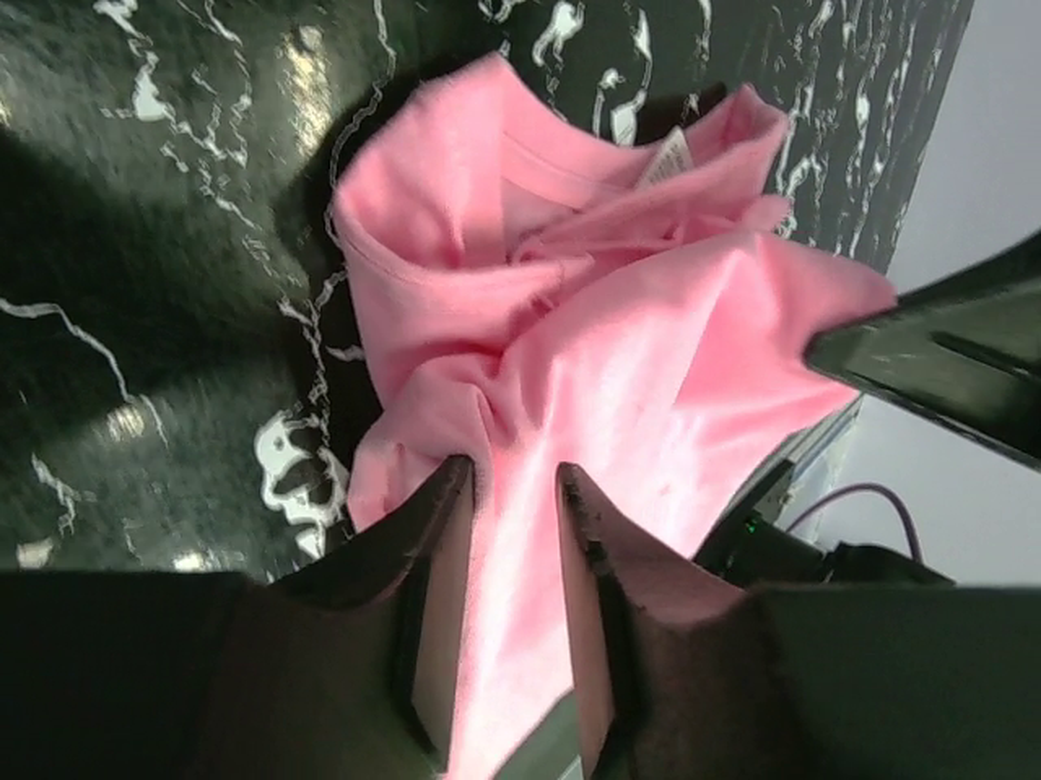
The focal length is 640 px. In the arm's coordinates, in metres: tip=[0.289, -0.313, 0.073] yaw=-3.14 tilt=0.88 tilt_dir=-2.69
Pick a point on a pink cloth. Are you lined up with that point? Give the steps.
Pink cloth: at (558, 309)
Spot straight below the gripper: (450, 440)
Offset right in the image ≈ 0.040 m
Offset up in the image ≈ 0.024 m
Image right, in the arm's axes = (cos(yaw), sin(yaw)) = (cos(-3.14), sin(-3.14)) = (-1.000, -0.002)
Image up, in the arm's axes = (-sin(yaw), cos(yaw)) = (0.002, -1.000)
Move = offset right × image right + offset up × image up = 0.040 × (-1.000, -0.002) + 0.024 × (0.002, -1.000) = (-0.040, -0.024) m
New position = tip + move = (0.289, -0.313) + (-0.040, -0.024) = (0.249, -0.337) m
Distance to move = √((-0.040)² + (-0.024)²) = 0.047 m
Lined up (within 0.02 m)? 0.047 ≥ 0.02, so no
